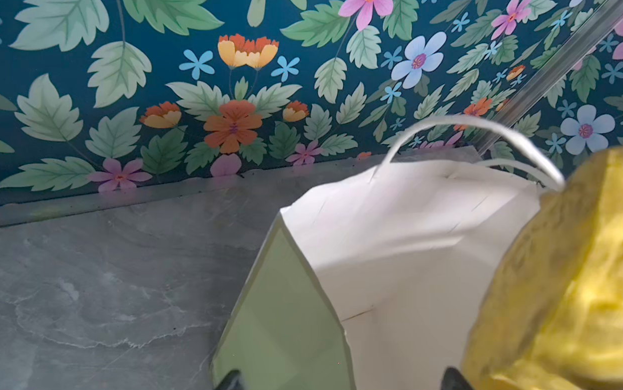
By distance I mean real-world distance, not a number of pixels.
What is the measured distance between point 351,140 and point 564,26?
41.6 centimetres

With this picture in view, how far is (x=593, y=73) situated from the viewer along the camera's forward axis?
0.57 m

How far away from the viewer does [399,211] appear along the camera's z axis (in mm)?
241

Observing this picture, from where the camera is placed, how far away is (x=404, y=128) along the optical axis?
0.60m

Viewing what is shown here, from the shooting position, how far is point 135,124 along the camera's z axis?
0.37 m

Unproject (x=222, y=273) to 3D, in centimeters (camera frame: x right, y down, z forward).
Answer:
(-10.1, 8.5, 40.2)

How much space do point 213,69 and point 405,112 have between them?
1.076 feet

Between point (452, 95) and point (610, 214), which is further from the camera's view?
point (452, 95)

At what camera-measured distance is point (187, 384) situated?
335 mm

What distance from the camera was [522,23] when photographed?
0.49m

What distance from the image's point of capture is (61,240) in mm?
366

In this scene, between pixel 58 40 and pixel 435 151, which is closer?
pixel 58 40

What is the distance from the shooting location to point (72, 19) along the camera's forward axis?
0.27 m

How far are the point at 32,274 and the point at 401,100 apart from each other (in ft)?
1.60

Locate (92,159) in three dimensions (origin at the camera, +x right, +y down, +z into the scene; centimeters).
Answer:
(-22.9, -3.5, 38.2)

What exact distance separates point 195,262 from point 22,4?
252mm

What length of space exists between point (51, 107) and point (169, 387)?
0.848ft

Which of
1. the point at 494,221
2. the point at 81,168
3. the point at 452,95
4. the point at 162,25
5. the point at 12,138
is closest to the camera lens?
the point at 494,221

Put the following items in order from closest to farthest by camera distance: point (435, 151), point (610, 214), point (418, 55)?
point (610, 214), point (418, 55), point (435, 151)

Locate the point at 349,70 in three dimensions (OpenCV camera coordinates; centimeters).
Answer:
(4.9, -14.9, 42.7)

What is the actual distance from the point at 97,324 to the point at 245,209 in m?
0.19

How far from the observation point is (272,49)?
359 millimetres

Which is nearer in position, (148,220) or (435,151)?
(148,220)
